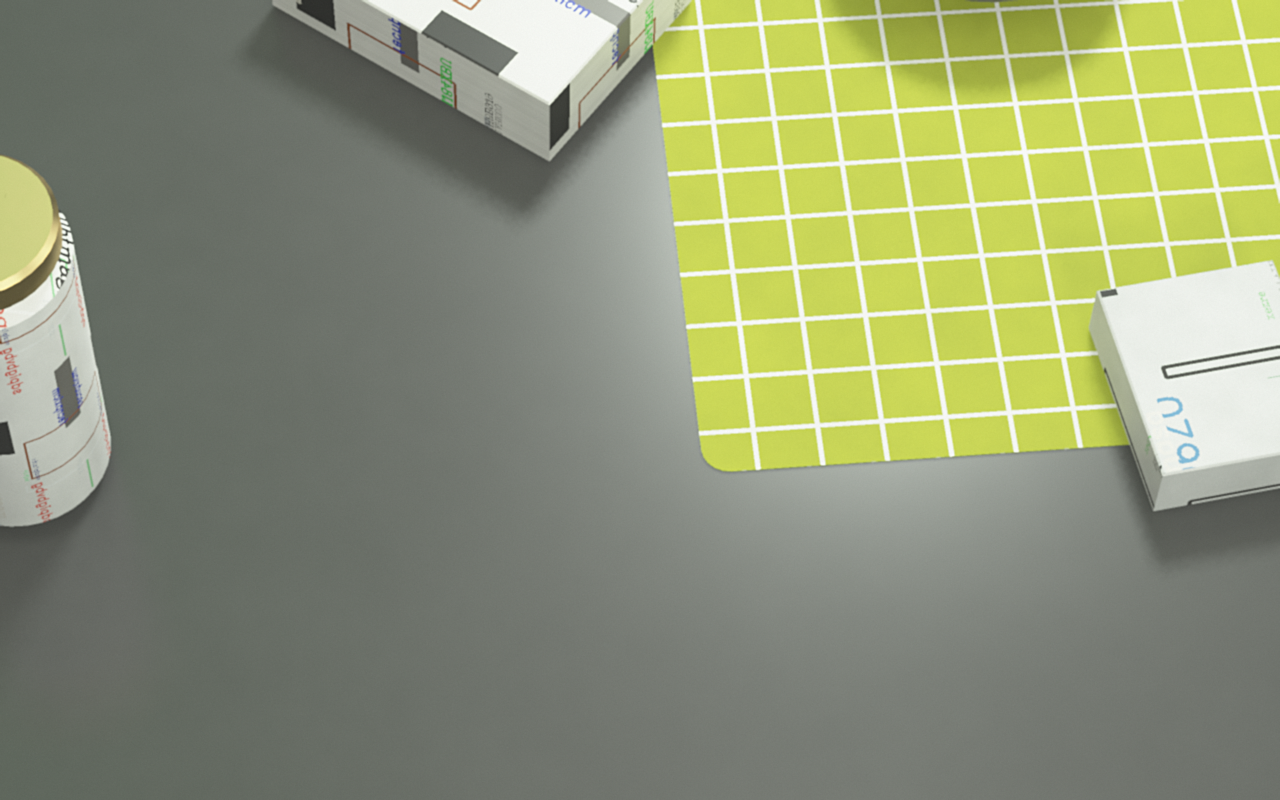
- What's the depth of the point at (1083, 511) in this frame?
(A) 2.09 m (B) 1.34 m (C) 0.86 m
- B
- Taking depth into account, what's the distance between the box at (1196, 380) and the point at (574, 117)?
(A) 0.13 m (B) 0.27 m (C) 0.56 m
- B
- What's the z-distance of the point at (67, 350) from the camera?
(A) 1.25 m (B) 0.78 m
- A
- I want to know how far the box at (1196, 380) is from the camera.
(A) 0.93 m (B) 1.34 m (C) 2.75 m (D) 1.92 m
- B
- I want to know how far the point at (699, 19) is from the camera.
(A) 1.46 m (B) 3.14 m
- A
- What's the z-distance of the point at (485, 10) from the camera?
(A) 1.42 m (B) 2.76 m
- A
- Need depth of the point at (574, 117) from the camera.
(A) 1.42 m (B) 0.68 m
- A
